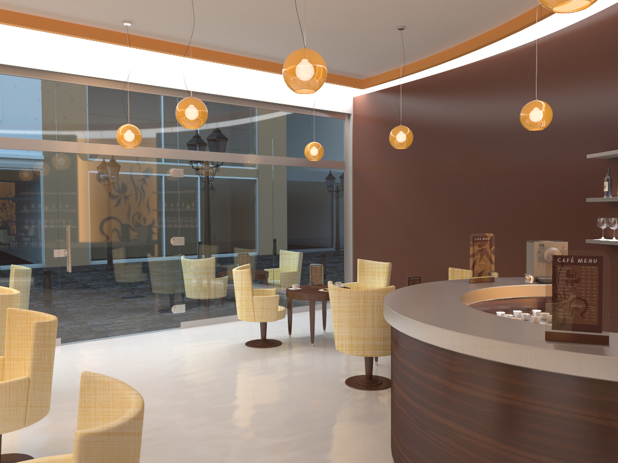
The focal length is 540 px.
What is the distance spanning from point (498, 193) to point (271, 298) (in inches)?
130

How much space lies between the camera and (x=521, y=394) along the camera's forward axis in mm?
2420

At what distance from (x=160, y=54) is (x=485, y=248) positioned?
17.0 ft

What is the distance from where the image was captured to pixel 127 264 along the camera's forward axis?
7420mm

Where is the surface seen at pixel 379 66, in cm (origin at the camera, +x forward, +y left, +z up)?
(837, -111, 259)

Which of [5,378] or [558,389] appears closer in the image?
[558,389]

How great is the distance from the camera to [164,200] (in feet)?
25.3

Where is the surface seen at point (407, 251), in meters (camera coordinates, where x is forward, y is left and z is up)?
(8.68, -1.60, -0.33)

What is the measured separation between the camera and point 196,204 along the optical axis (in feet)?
26.3

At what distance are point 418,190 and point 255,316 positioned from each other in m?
3.47

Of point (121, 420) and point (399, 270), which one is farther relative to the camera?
point (399, 270)

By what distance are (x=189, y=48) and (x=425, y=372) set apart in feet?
19.5

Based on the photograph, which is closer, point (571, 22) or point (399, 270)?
point (571, 22)

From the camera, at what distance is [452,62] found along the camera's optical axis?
7.79m

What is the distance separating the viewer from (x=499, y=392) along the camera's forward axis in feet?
8.20

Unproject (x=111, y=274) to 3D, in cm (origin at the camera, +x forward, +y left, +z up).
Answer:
(730, 269, -59)

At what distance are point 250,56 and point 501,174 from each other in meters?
3.93

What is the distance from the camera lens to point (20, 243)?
6.63 meters

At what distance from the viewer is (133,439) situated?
185cm

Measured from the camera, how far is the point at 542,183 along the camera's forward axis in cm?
647

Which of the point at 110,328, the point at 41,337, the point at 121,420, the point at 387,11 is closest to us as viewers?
the point at 121,420

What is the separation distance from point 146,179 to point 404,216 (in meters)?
4.05

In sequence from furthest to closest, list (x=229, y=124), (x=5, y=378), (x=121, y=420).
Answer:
1. (x=229, y=124)
2. (x=5, y=378)
3. (x=121, y=420)
